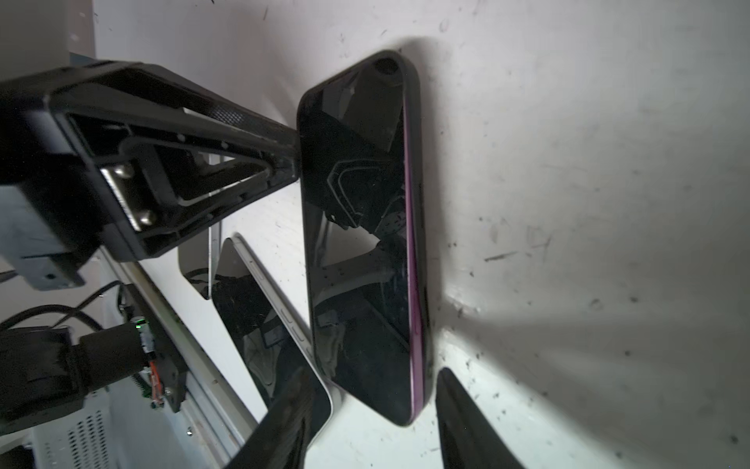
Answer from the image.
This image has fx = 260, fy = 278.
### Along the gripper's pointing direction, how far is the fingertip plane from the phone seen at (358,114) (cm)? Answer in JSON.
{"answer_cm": 6.3}

